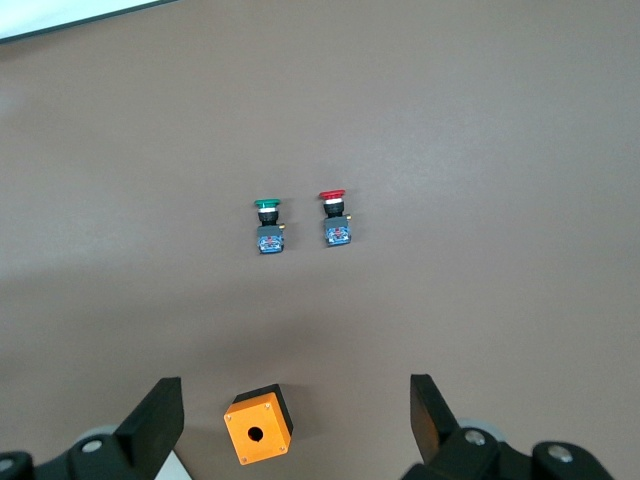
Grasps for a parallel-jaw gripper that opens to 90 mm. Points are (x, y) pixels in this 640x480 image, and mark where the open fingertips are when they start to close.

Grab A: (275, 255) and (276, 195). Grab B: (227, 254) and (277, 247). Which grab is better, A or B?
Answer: A

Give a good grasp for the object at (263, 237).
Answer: [[254, 227], [292, 224]]

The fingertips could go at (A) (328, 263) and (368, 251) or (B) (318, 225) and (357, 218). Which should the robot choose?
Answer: B

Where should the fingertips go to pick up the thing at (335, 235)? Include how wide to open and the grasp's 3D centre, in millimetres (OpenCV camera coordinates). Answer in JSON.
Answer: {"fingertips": [[318, 220], [356, 215]], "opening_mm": 57, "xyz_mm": [22, -35, 571]}

